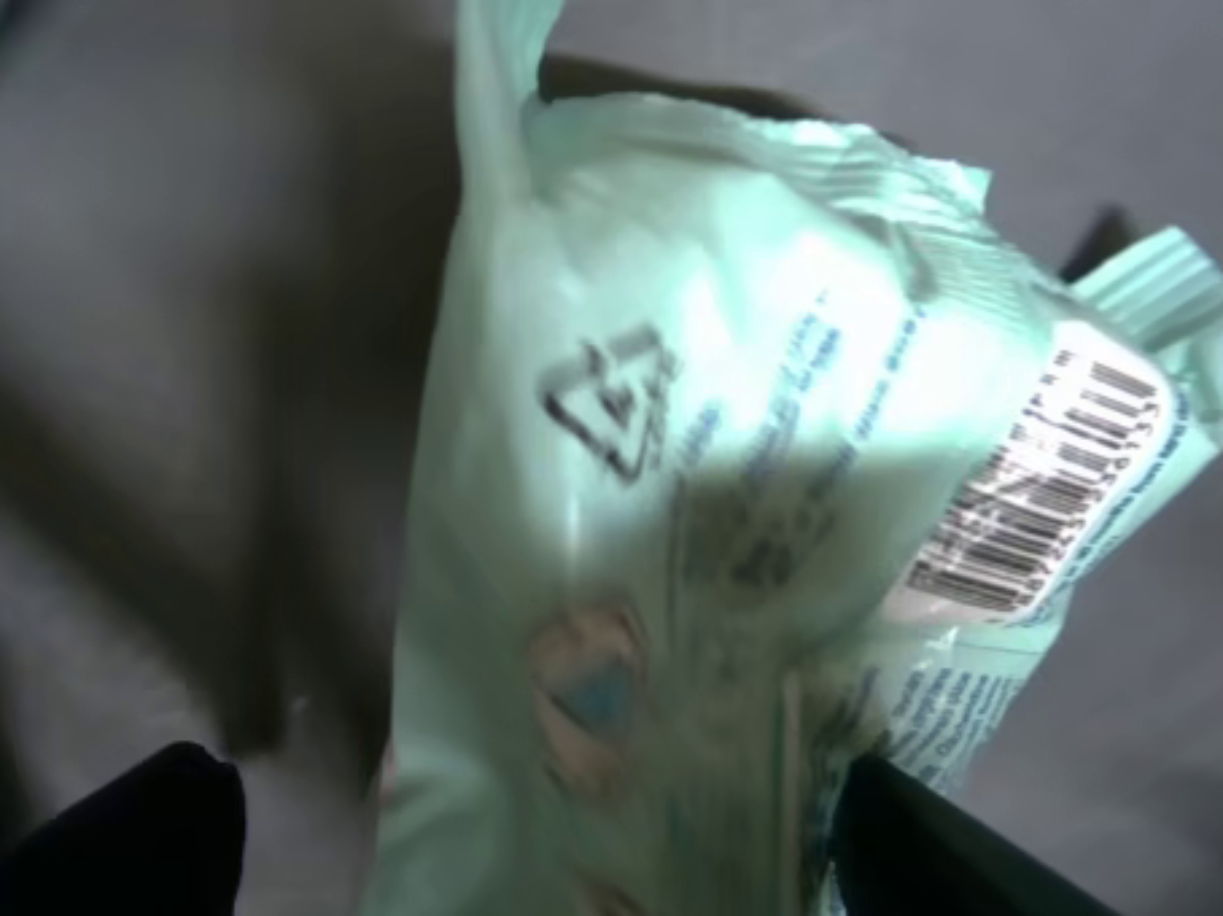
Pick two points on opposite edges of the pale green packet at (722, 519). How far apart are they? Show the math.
Physical size ≈ 6.5 cm
Edges: (412, 480), (1091, 567)
Size in the image = sqrt((1091 - 412)^2 + (567 - 480)^2) = 685 px
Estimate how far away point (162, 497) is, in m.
0.090
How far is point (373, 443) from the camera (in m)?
0.090
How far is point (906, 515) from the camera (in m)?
0.079
